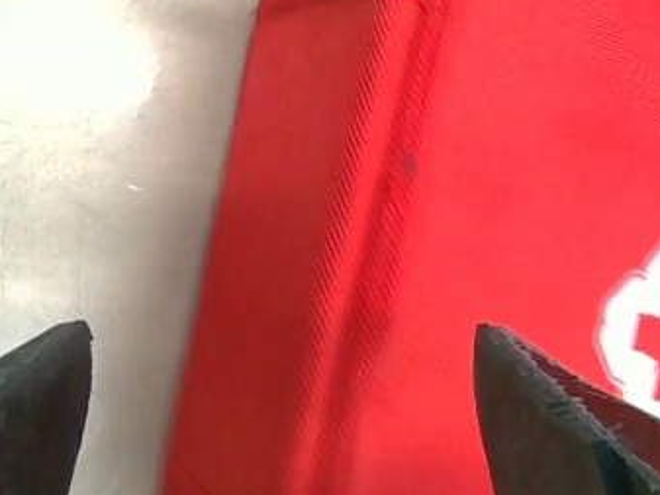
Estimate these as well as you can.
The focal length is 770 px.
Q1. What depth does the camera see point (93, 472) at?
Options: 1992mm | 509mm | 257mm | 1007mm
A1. 257mm

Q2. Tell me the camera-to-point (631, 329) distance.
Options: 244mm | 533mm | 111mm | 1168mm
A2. 244mm

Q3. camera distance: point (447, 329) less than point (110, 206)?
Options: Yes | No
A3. Yes

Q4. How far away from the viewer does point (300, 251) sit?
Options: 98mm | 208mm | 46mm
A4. 208mm

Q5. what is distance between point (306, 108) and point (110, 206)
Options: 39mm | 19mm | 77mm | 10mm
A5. 77mm

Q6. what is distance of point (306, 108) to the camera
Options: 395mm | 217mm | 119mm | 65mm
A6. 217mm

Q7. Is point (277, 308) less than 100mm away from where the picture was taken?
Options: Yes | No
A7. No

